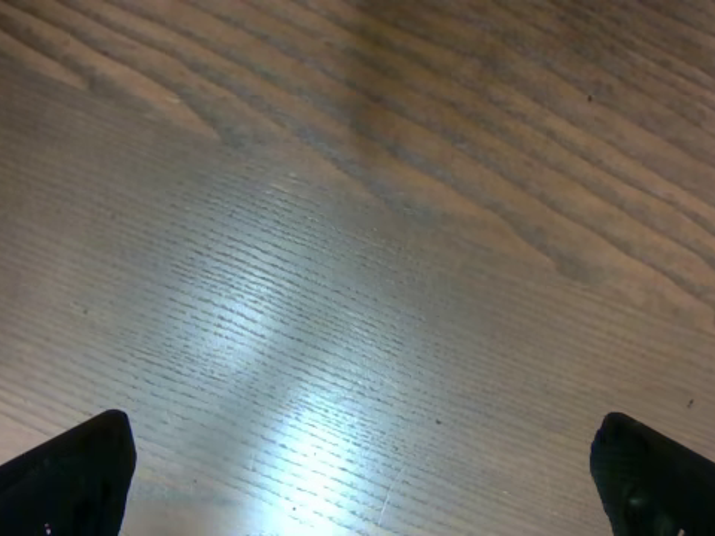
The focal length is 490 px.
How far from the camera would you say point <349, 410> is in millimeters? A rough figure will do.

Point <349, 410> appears at a camera distance of 246 millimetres.

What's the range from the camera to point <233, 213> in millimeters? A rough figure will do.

The picture puts point <233, 213> at a depth of 220 millimetres.

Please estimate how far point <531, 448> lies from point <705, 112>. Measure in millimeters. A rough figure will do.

The distance of point <531, 448> from point <705, 112> is about 176 millimetres.

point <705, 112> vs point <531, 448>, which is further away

Ranking point <705, 112> and point <531, 448> by depth, the farther comes out as point <531, 448>.

